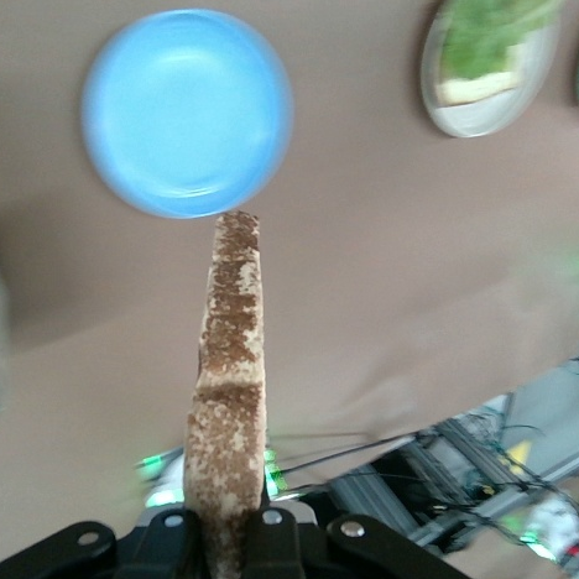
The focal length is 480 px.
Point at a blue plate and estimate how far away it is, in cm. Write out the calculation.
Position in the image: (187, 103)
Opposite edges: (82, 113), (291, 113)
Apparent span = 291 - 82 = 209 px
True span ~ 22.4 cm
Depth = focal length * true span / apparent span = 480 * 22.4 / 209 = 51.4 cm
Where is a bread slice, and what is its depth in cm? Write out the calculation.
Position in the image: (225, 438)
Opposite edges: (194, 400), (265, 403)
Apparent span = sqrt((265 - 194)**2 + (403 - 400)**2) = 71 px
True span ~ 1.8 cm
Depth = focal length * true span / apparent span = 480 * 1.8 / 71 = 12.2 cm
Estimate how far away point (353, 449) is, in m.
0.926
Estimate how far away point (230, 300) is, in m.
0.148
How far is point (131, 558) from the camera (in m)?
0.098
